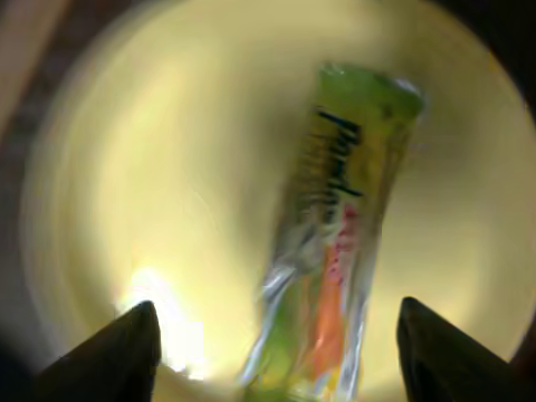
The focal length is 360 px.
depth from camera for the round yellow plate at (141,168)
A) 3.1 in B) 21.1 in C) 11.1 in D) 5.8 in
D
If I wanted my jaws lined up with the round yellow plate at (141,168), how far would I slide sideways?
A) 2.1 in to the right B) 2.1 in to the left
B
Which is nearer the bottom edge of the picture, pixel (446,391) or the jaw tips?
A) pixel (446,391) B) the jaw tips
A
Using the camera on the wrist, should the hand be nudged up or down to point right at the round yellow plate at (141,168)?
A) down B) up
B
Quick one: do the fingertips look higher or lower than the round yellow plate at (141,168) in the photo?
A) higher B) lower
B
